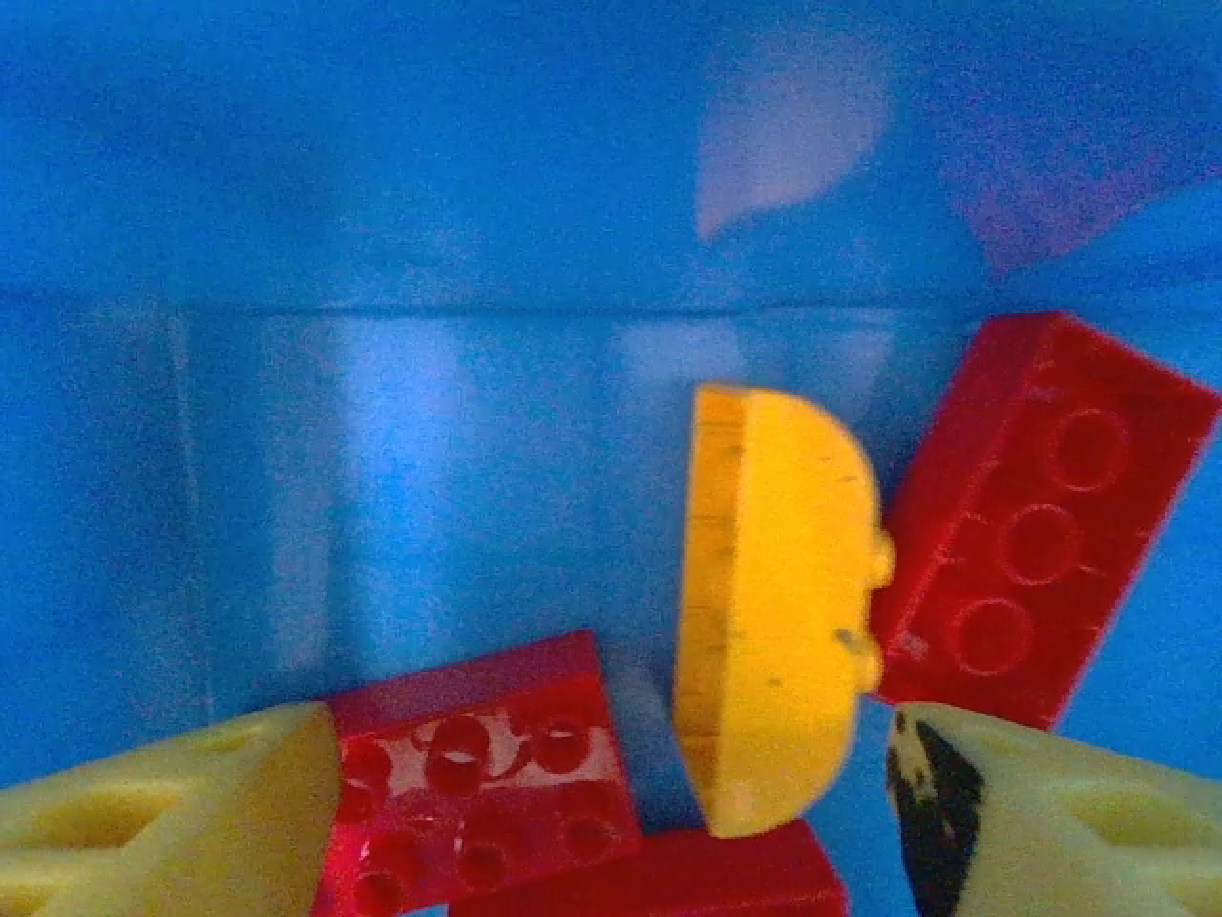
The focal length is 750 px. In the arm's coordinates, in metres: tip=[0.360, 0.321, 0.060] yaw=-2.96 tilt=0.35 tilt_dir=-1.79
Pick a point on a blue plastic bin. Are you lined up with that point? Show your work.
Blue plastic bin: at (358, 335)
Where the gripper would land: (586, 650)
Gap right in the image ≈ -0.036 m
Gap up in the image ≈ 0.051 m
Image right, in the arm's axes = (cos(yaw), sin(yaw)) = (cos(-2.96), sin(-2.96)) = (-0.984, -0.181)
Image up, in the arm's axes = (-sin(yaw), cos(yaw)) = (0.181, -0.984)
Move = gap right * image right + gap up * image up = -0.036 * (-0.984, -0.181) + 0.051 * (0.181, -0.984) = (0.045, -0.044) m
Goal = tip + move = (0.360, 0.321) + (0.045, -0.044) = (0.405, 0.277) m
Distance to move = sqrt(0.045^2 + (-0.044)^2) = 0.063 m
Lined up (within 0.02 m)? 0.063 >= 0.02, so no
